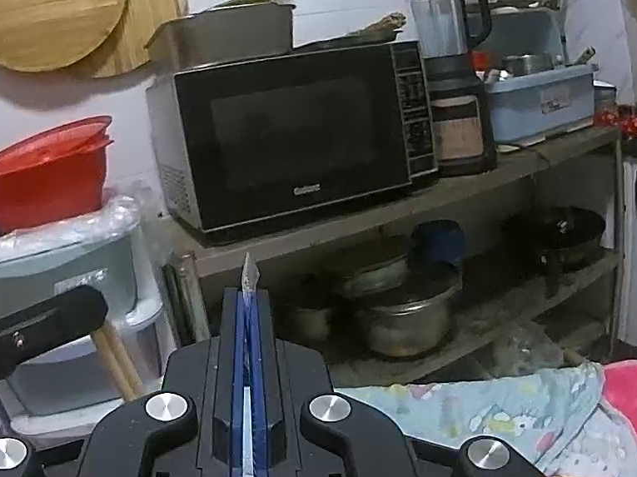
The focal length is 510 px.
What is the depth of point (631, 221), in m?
1.112
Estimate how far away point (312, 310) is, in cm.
107.1
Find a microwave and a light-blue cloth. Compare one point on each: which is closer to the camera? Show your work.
Microwave: pixel (265, 141), depth ≈ 81.4 cm
Light-blue cloth: pixel (551, 416), depth ≈ 48.7 cm
Compare the depths: 48.7 < 81.4
Answer: light-blue cloth
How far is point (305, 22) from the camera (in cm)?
120.6
